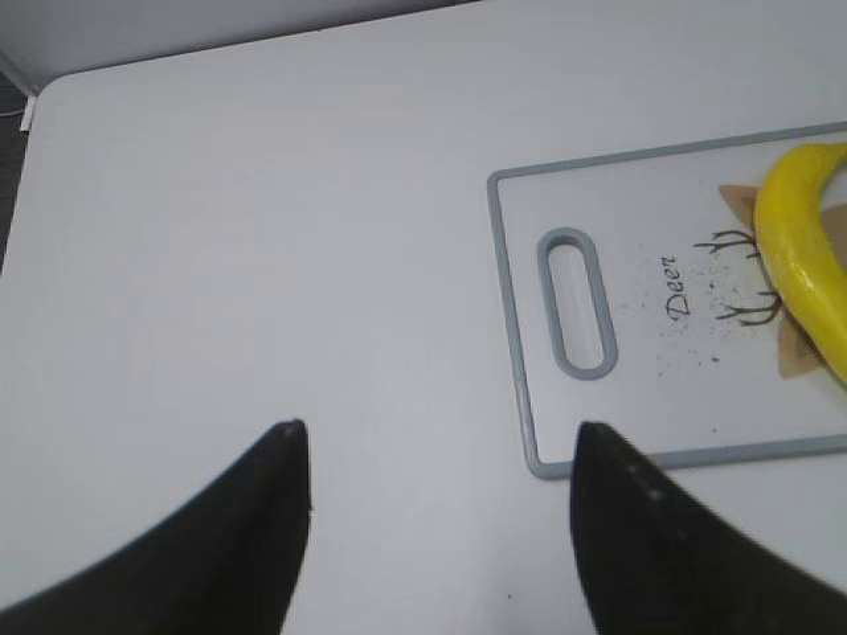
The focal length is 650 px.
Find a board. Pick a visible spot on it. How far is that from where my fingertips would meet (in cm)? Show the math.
Where the fingertips would meet: pixel (438, 472), depth: about 12.0 cm
Board: pixel (649, 324), depth: about 42.2 cm
Forward = object depth - fingertip depth = 42.2 - 12.0 = 30.2 cm
Right of the fingertips: about 14.1 cm
Down from the fingertips: about -1.4 cm
Total distance = sqrt(forward^2 + right^2 + down^2) = sqrt(30.2^2 + 14.1^2 + (-1.4)^2) = 33.4 cm
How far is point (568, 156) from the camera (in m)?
0.487
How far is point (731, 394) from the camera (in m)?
0.397
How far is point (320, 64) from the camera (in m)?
0.560
